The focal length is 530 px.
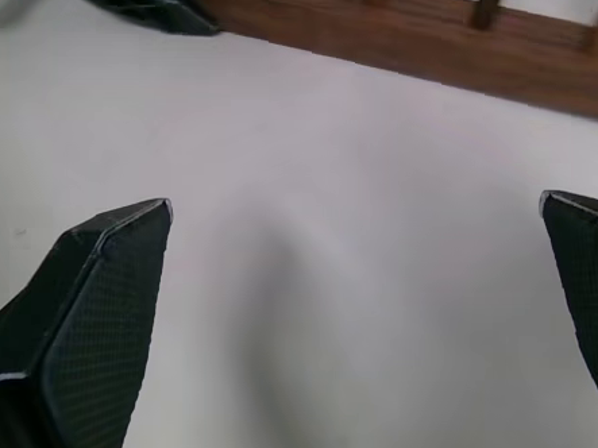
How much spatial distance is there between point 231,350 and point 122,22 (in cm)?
13.8

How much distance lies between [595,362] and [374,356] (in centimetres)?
6.7

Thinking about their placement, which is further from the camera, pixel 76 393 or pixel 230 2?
pixel 230 2

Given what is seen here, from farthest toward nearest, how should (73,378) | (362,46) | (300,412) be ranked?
(362,46), (300,412), (73,378)

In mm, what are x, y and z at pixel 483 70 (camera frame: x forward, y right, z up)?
(178, 63, 52)

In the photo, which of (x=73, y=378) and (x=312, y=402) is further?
(x=312, y=402)

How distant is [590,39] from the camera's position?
161mm

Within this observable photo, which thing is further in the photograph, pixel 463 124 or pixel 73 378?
pixel 463 124

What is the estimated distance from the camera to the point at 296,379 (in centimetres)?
14.1

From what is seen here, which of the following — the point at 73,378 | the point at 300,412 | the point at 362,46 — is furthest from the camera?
the point at 362,46

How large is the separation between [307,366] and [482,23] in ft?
0.40

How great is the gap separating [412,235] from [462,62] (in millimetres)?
65

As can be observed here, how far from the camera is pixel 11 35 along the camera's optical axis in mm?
200

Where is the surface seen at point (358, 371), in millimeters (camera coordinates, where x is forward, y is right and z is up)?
(142, 16, -38)

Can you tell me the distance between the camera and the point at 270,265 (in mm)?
156

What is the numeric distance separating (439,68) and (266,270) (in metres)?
0.10

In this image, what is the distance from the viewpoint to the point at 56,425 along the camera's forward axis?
0.202ft

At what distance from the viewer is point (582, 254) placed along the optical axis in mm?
87

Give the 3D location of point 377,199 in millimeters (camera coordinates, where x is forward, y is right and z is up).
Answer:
(167, 25, 8)

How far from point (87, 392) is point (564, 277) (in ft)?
0.26

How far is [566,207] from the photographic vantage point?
9.1 cm

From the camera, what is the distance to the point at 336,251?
0.521ft

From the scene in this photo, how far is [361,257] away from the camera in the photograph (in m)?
0.16
